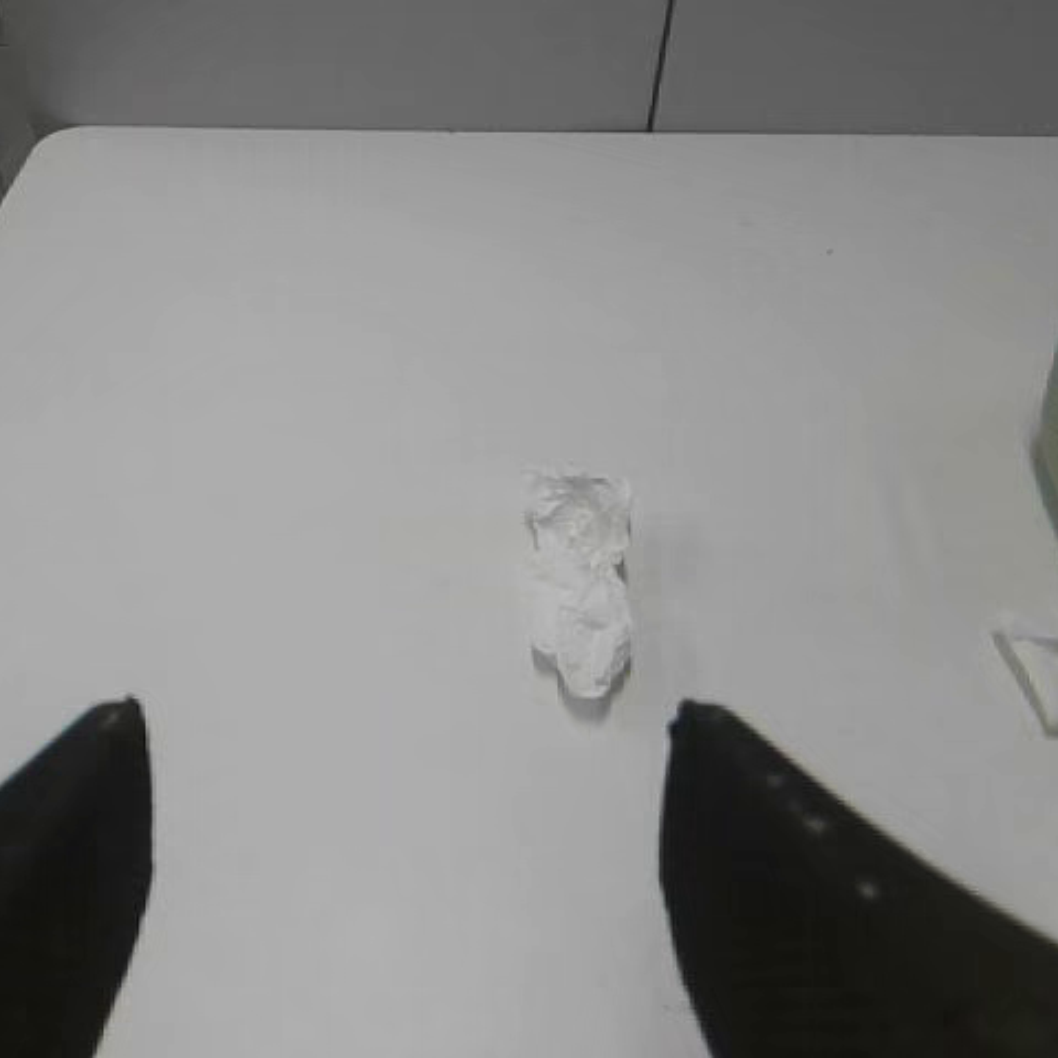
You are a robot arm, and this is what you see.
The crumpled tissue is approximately 4 cm in width.
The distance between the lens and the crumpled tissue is 41 cm.
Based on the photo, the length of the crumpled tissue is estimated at 9 cm.
